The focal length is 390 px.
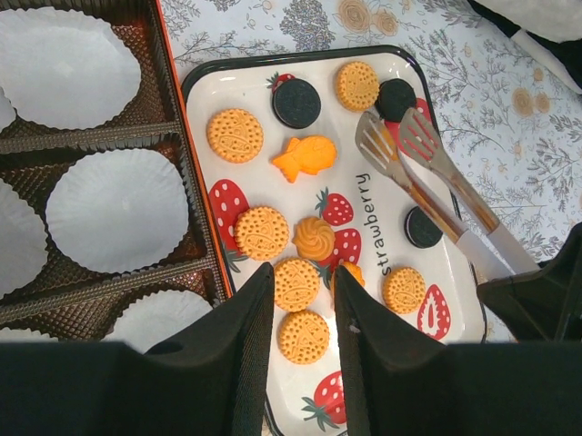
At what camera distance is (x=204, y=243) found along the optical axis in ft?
0.997

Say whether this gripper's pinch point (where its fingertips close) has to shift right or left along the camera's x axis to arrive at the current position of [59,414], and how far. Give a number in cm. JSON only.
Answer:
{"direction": "left", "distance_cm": 2.4}

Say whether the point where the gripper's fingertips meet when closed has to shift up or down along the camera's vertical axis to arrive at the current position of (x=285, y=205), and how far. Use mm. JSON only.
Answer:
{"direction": "up", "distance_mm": 32}

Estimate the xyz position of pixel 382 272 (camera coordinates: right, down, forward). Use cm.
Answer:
(9.4, 5.5, 39.6)

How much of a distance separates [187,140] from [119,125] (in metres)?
0.067

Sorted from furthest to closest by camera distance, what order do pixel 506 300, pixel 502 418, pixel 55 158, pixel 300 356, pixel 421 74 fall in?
1. pixel 421 74
2. pixel 300 356
3. pixel 55 158
4. pixel 506 300
5. pixel 502 418

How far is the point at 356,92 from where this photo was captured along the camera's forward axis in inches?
15.34

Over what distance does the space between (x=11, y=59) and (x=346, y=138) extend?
280mm

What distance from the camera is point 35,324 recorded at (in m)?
0.281

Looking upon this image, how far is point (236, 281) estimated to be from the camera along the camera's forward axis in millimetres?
338

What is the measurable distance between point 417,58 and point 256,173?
24.0 cm

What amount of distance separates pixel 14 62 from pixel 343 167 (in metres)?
0.279

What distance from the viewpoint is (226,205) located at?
34.2 centimetres

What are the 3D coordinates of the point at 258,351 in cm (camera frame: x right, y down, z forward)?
(-0.9, 3.6, 10.6)

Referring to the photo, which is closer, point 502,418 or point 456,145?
point 502,418

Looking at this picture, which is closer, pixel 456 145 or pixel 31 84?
pixel 31 84

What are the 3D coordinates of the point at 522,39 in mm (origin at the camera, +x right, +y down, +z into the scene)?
(299, -231, 488)

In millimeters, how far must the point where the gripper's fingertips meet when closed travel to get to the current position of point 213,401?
94

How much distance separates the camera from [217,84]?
0.350 m

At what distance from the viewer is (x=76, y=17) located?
0.308 meters

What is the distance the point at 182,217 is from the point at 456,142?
0.322 m

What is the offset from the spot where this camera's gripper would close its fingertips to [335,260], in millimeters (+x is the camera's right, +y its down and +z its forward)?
(37, 21, 229)

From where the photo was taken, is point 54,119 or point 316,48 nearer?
point 54,119

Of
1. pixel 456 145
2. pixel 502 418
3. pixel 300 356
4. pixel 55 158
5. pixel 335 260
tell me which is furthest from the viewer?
pixel 456 145

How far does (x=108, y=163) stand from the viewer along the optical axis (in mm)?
304

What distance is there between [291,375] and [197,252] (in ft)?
0.469

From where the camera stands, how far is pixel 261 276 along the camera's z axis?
0.439 feet
